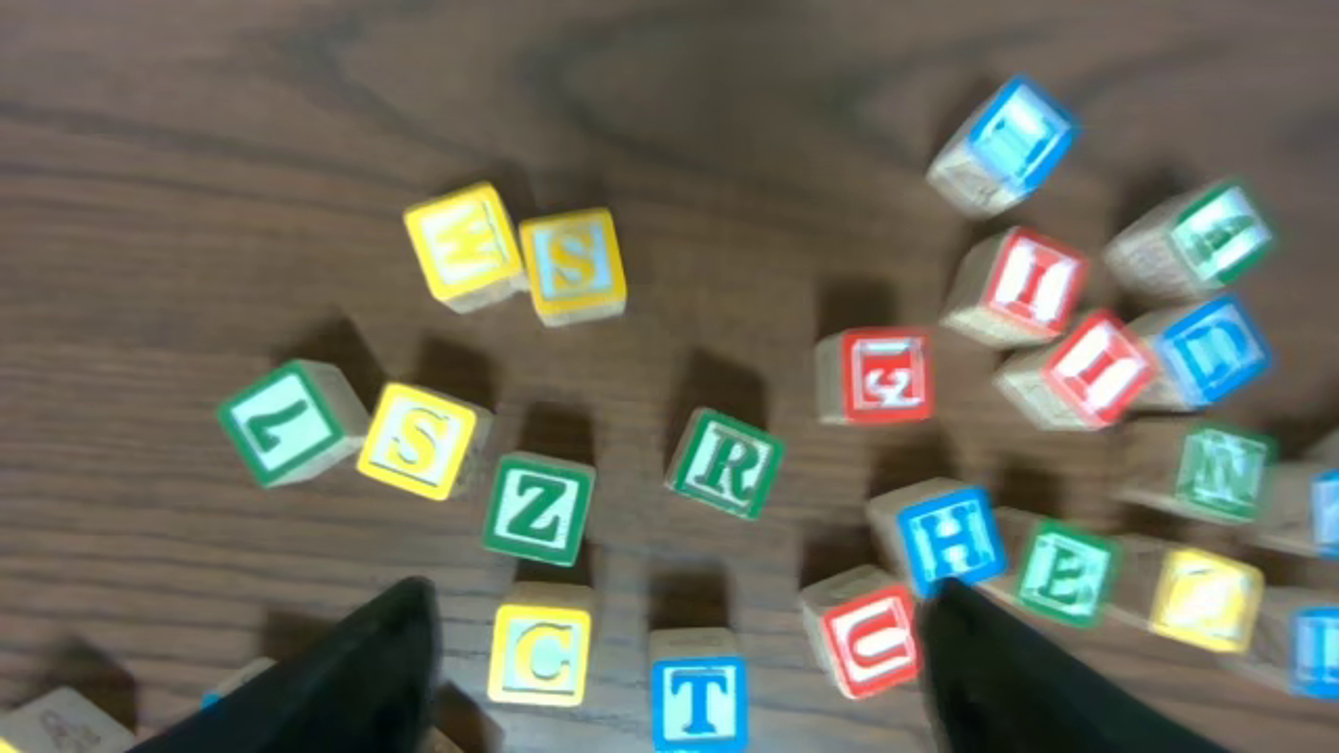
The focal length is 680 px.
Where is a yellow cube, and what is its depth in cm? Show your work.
Location: (1210, 586)
Opposite edges: (1157, 586), (1253, 615)
Span in the image = √((1253 - 1157)² + (615 - 586)²) = 100 px
Real span ≈ 3.5 cm
Distance from the camera = focal length × real span / span in the image = 680 × 3.5 / 100 = 23.8 cm
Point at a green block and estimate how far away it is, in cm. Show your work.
Location: (540, 488)
Opposite edges: (528, 557), (549, 459)
Span in the image = √((549 - 528)² + (557 - 459)²) = 100 px
Real span ≈ 3.1 cm
Distance from the camera = focal length × real span / span in the image = 680 × 3.1 / 100 = 21.1 cm
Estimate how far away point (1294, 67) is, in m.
0.279
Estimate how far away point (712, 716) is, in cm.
21.5
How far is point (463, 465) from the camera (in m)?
0.217
